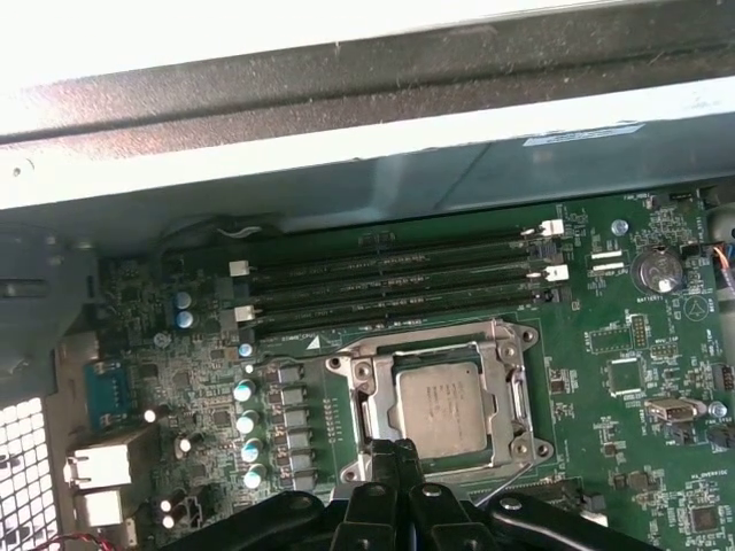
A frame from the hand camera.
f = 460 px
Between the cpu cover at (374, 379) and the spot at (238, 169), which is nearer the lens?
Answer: spot at (238, 169)
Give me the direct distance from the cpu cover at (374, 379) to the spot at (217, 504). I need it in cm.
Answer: 9.8
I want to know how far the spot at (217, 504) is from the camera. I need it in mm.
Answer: 217
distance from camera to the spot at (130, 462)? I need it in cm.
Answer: 19.2
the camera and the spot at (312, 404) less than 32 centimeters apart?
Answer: Yes
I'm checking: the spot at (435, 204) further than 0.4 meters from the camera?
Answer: No
